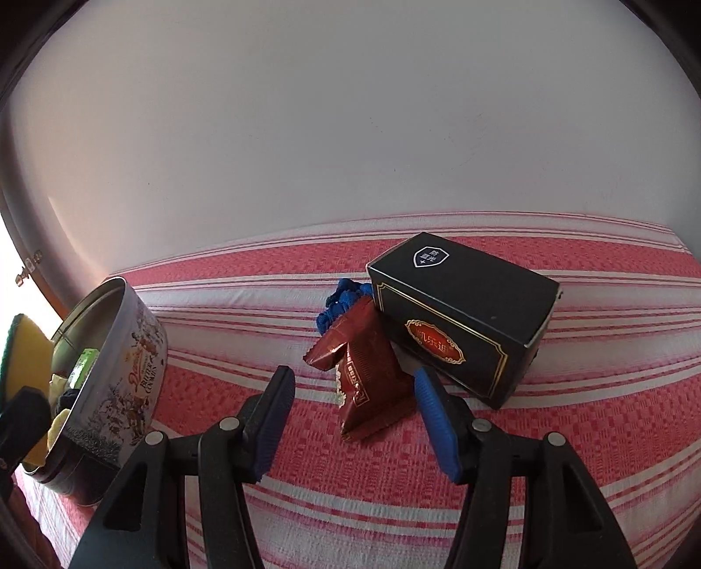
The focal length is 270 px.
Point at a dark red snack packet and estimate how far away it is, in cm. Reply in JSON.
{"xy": [376, 394], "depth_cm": 11.7}
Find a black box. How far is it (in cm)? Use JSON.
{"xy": [473, 313], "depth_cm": 8.5}
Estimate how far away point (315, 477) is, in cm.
10.4
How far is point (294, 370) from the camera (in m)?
0.154
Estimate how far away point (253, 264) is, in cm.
25.9
